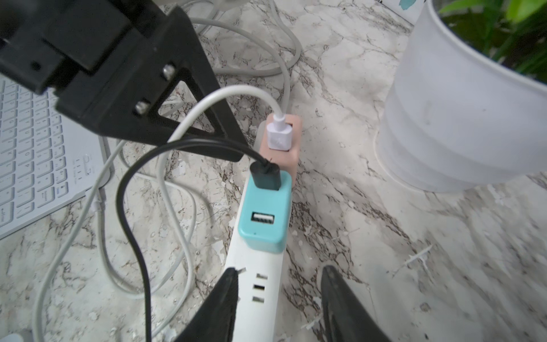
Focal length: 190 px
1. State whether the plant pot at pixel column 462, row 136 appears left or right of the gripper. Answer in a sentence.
To bring the tool in line with the plant pot at pixel column 462, row 136, nudge it right.
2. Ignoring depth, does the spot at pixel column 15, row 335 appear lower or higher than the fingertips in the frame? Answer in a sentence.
In the frame, the spot at pixel column 15, row 335 appears lower than the fingertips.
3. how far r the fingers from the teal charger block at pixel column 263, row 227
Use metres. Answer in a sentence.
The gap from the gripper tips to the teal charger block at pixel column 263, row 227 is around 0.024 m.
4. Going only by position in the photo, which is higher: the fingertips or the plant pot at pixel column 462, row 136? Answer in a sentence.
The plant pot at pixel column 462, row 136 is higher in the photo.
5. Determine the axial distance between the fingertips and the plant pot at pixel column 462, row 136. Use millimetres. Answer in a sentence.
The forward distance from the fingertips along the tool axis to the plant pot at pixel column 462, row 136 is 47 mm.
